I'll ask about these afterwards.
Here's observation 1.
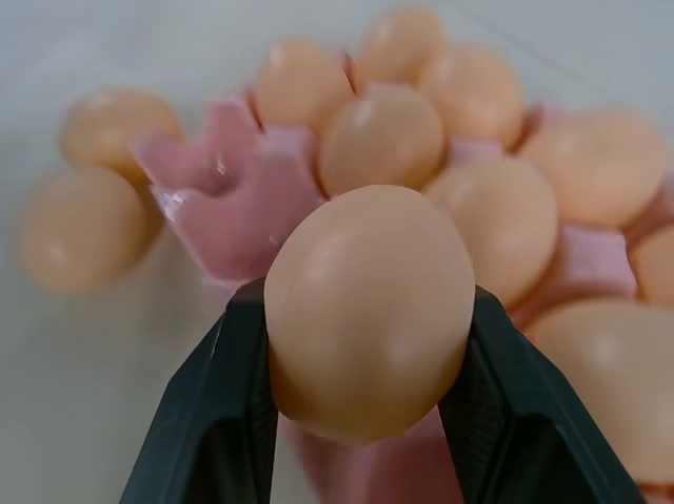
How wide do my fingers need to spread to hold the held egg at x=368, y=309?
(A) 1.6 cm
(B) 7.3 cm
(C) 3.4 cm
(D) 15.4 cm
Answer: C
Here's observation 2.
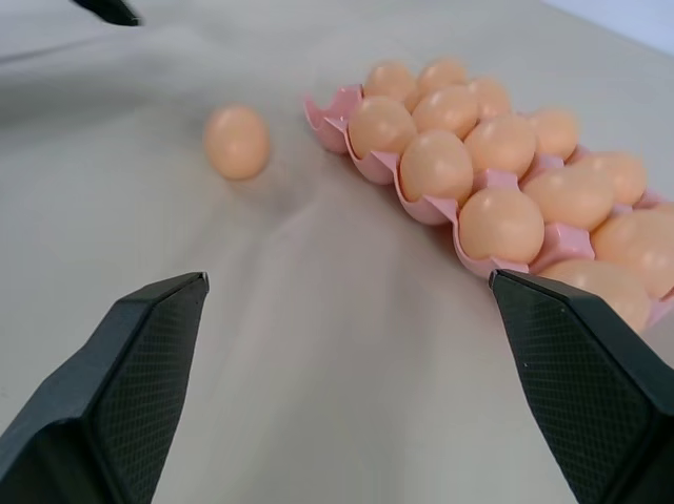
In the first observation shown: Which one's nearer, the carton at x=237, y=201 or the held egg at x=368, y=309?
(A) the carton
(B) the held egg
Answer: B
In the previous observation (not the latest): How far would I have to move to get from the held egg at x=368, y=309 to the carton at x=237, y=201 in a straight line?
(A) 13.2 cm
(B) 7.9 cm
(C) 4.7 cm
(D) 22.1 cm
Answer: B
